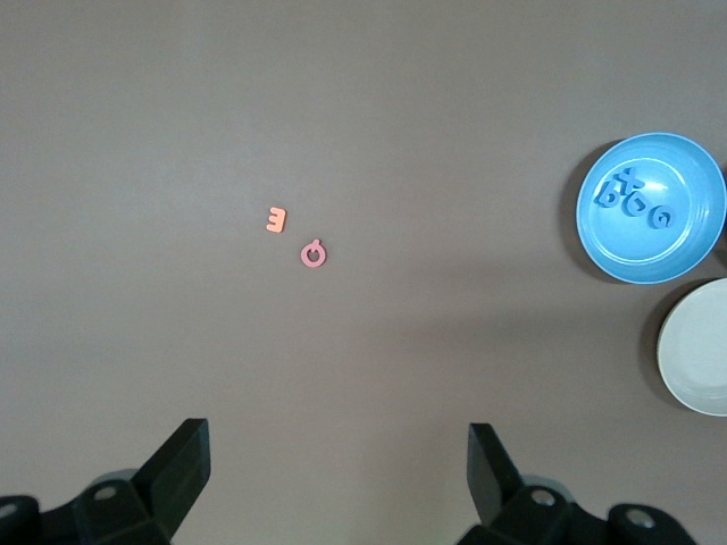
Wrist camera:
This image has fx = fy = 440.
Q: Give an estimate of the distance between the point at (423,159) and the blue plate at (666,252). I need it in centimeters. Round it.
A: 36 centimeters
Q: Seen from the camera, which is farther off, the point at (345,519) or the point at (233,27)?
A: The point at (345,519)
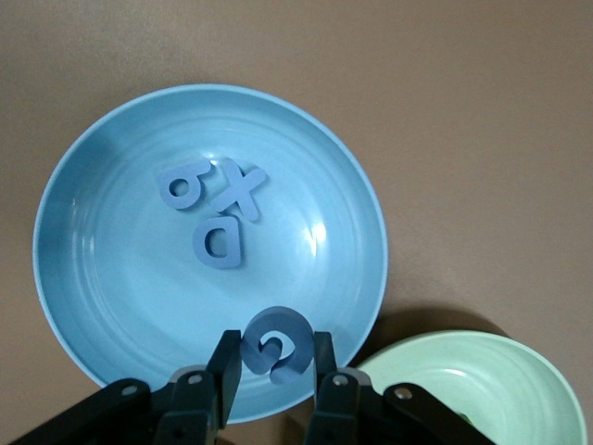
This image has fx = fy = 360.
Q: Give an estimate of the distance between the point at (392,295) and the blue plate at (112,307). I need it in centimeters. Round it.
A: 18 centimeters
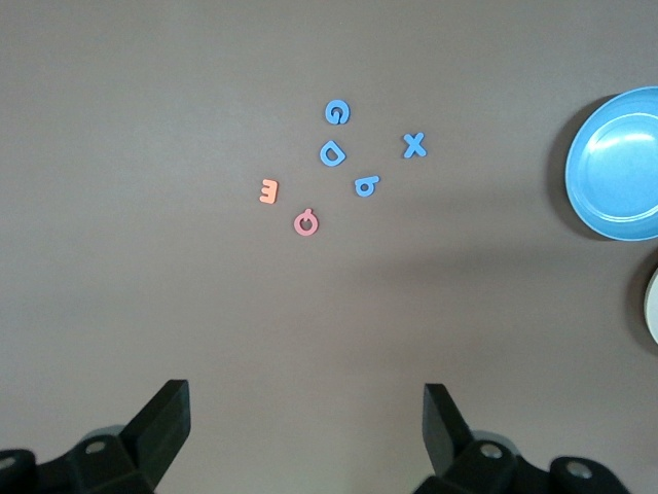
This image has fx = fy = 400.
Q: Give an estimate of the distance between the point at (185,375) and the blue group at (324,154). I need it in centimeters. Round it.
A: 40 centimeters
